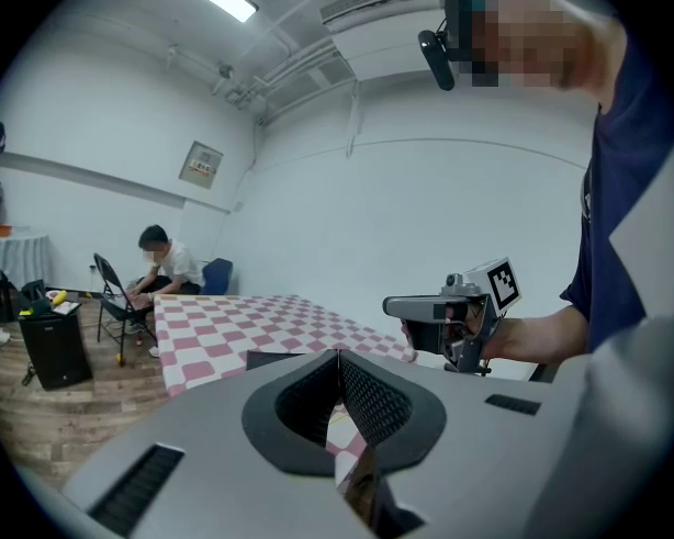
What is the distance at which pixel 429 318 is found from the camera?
0.183 meters

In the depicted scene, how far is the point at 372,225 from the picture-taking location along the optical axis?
1088 millimetres

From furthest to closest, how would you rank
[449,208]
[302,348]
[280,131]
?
[280,131], [449,208], [302,348]

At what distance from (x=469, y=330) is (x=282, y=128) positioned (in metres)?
2.866

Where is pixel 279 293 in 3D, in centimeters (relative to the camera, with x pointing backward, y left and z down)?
(-151.5, 54.5, 23.0)

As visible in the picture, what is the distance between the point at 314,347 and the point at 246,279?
1.562 metres

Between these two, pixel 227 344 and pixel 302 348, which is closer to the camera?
pixel 227 344

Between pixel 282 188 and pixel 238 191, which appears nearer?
pixel 282 188

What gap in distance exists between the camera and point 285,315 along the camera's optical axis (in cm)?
89.9

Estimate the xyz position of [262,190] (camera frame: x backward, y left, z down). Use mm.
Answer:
(-1866, 934, -995)

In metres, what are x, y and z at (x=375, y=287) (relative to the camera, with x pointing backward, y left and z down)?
(-1.045, -0.250, 0.114)

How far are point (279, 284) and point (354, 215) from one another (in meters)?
0.928

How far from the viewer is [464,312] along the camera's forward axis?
0.589 feet

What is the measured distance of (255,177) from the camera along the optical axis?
204.6 cm

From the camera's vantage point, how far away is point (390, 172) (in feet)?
3.433

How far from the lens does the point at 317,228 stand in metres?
1.334

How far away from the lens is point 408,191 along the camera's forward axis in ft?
3.187

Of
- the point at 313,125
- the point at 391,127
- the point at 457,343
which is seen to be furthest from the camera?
the point at 313,125

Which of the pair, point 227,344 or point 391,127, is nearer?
point 227,344

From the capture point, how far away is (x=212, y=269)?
1.729 m

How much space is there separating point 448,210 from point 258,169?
7.907ft

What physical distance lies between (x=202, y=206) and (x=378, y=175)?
7.547 ft

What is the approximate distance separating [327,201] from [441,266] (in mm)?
981
